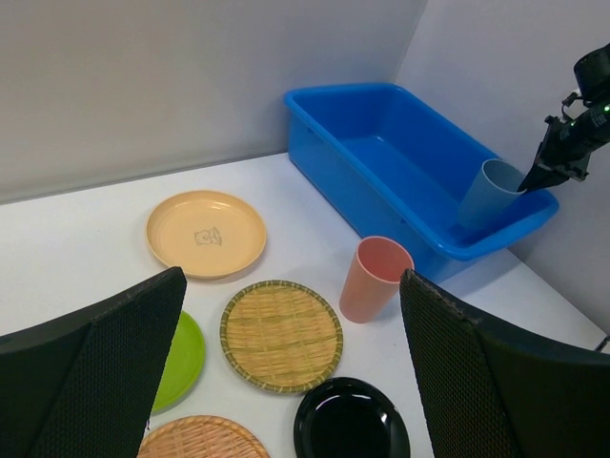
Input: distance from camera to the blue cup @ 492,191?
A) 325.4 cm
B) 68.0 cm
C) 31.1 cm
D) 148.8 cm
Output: B)
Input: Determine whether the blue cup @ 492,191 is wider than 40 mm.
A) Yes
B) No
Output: A)
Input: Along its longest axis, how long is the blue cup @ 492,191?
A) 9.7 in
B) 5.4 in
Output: B)
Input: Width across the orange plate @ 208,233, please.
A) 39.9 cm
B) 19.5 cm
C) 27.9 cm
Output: B)
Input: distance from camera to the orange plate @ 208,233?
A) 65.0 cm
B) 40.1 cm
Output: A)
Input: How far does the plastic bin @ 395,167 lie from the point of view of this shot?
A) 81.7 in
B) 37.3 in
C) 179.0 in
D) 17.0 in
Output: B)
